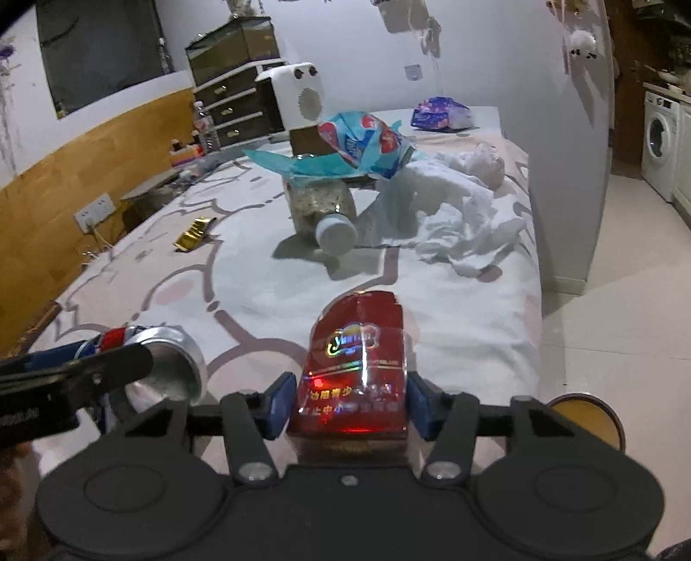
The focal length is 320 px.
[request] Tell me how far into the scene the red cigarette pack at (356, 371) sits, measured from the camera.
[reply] 126 mm from the camera.
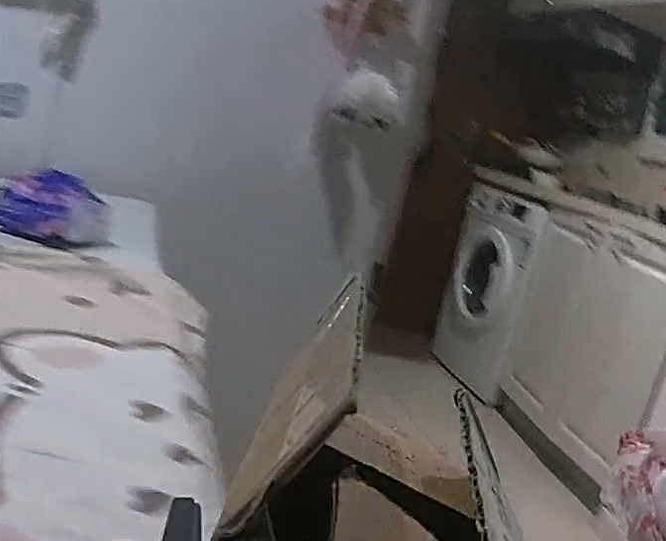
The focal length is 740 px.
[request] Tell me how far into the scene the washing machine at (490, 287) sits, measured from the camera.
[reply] 3052 mm from the camera.
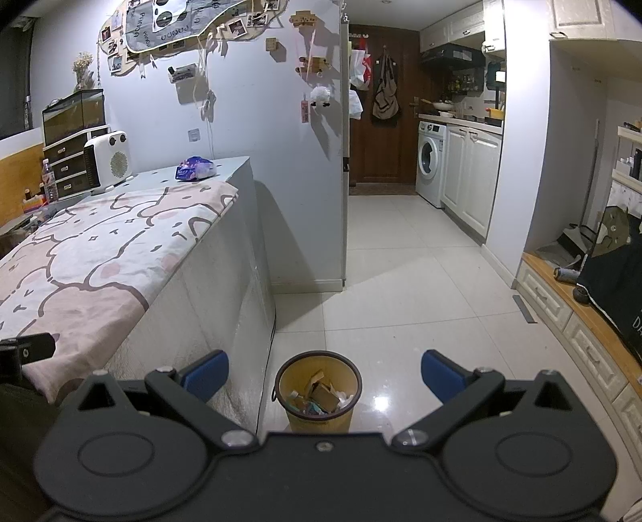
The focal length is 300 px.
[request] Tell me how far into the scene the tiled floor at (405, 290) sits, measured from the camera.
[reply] 1628 mm from the camera.
